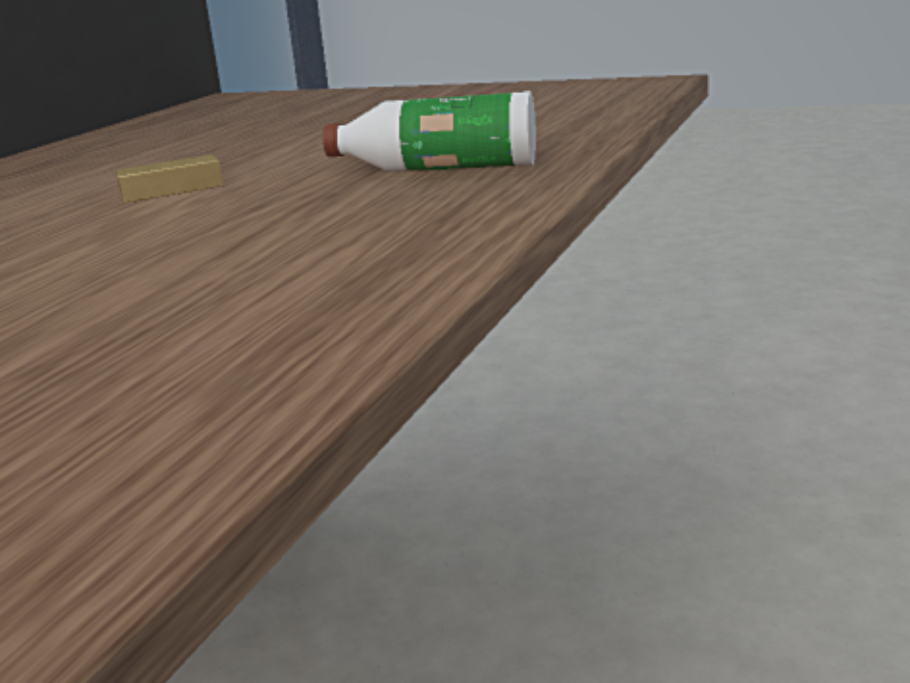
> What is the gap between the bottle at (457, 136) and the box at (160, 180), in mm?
99
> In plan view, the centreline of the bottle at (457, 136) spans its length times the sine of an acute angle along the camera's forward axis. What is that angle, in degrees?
10
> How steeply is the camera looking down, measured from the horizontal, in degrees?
22
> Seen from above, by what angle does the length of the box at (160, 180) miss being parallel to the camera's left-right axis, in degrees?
22
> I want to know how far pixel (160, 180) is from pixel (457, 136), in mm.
273
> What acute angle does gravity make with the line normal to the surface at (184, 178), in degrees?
89
